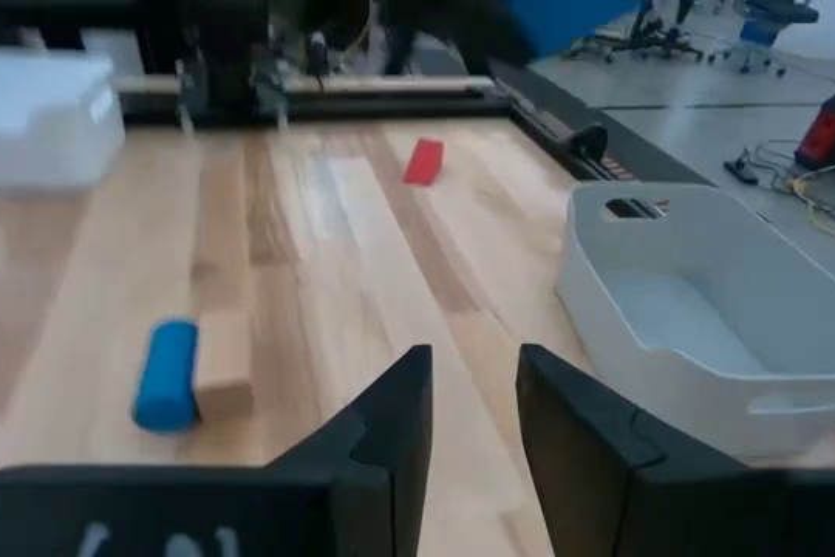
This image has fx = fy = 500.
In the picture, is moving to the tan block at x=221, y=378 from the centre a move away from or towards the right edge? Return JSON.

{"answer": "away from"}

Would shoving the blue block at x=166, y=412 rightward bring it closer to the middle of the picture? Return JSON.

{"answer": "yes"}

